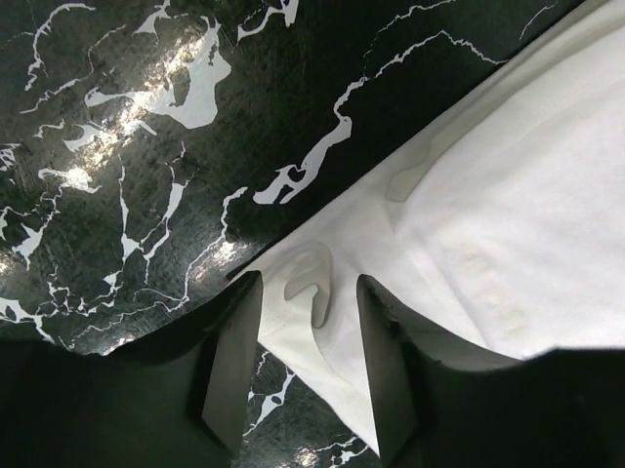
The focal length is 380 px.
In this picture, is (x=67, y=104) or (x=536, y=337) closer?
(x=67, y=104)

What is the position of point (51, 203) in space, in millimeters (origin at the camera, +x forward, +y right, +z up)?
(159, -111, 15)

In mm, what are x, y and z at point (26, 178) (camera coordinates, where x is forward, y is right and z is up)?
(154, -118, 24)

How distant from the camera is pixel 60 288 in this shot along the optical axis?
17.5 cm

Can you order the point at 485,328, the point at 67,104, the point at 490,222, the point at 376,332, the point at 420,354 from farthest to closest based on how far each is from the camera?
the point at 485,328
the point at 490,222
the point at 67,104
the point at 376,332
the point at 420,354

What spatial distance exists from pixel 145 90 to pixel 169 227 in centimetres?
5.7

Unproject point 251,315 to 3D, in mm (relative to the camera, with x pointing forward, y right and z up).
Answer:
(130, -21, -27)

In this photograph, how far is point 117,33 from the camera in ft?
0.45

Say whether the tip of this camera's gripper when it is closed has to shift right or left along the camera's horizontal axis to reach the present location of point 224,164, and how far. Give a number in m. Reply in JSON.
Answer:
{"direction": "left", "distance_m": 0.035}

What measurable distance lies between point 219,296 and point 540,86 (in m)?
0.15

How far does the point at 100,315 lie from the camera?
0.599 feet

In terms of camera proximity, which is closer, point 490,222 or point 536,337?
point 490,222

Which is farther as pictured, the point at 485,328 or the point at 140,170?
the point at 485,328

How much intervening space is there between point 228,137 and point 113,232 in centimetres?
6.7

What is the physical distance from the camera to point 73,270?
0.17 meters

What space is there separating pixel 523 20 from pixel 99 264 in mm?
205

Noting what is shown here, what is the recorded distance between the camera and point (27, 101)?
143 mm

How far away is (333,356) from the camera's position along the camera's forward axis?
185mm

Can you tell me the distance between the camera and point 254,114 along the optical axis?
0.496 ft

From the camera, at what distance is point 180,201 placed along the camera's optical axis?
16.3cm

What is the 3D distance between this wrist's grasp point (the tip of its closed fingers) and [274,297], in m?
0.03

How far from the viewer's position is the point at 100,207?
0.16 m

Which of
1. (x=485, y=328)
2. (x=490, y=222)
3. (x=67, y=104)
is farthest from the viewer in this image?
(x=485, y=328)

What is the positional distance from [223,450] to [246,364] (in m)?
0.03

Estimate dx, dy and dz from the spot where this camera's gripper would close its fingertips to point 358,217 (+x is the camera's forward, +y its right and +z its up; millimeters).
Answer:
(20, 22, 28)

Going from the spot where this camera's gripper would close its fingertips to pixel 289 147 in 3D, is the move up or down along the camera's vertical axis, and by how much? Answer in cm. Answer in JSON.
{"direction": "up", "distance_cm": 5.6}

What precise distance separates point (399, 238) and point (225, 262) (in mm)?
81
